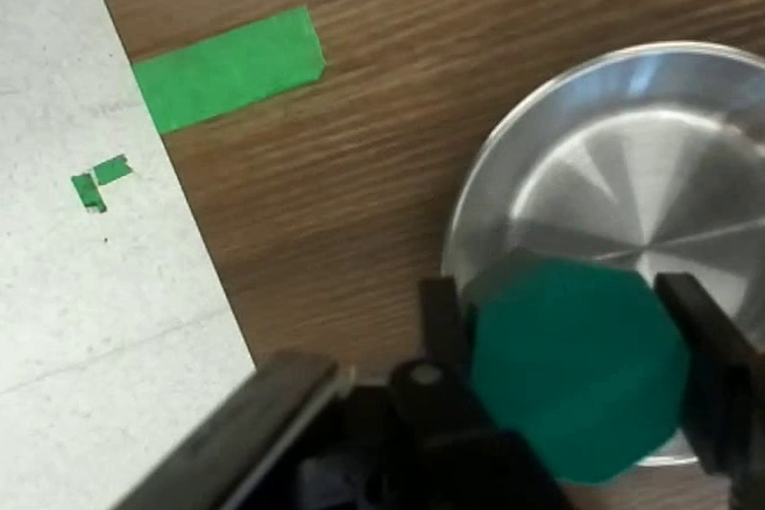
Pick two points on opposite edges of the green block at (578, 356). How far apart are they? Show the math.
Actual span ≈ 4.1 cm
Edges: (576, 483), (580, 261)
Apparent span = sqrt((580 - 576)^2 + (483 - 261)^2) = 222 px
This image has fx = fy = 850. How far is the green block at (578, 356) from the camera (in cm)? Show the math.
Depth = focal length * actual span / apparent span = 850 * 4.1 / 222 = 15.7 cm
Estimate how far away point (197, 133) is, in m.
0.285
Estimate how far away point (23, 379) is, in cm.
107.4
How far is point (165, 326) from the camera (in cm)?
105.1
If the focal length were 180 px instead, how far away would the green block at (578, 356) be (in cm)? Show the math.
Depth = focal length * actual span / apparent span = 180 * 4.1 / 222 = 3.3 cm
